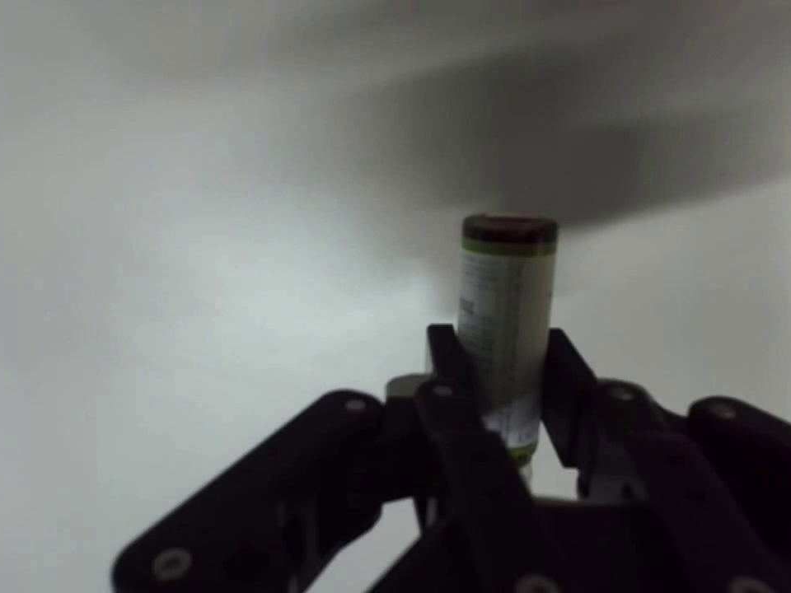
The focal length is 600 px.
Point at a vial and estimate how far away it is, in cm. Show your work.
Pixel: (509, 289)
Endpoints: (461, 343), (545, 350)
Size in the image = sqrt((545 - 461)**2 + (350 - 343)**2) = 84 px
Real size ~ 2.2 cm
Distance = focal length * real size / size in the image = 600 * 2.2 / 84 = 15.7 cm
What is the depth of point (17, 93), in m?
0.221
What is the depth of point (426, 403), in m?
0.124
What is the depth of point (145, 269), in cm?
24.2
